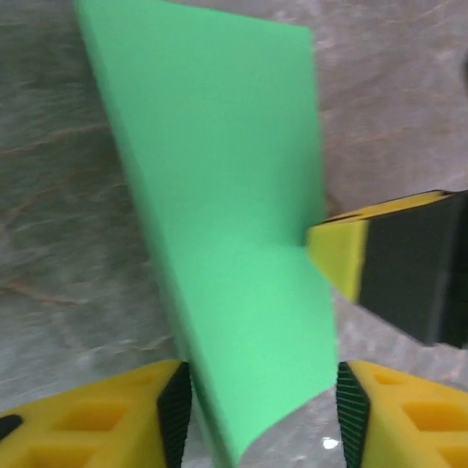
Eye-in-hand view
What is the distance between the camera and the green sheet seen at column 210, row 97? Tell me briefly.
Roughly 149 mm.
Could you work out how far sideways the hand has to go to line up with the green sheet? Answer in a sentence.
It's 21 mm to the left.
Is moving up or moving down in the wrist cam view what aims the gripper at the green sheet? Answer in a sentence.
Nudge it up.
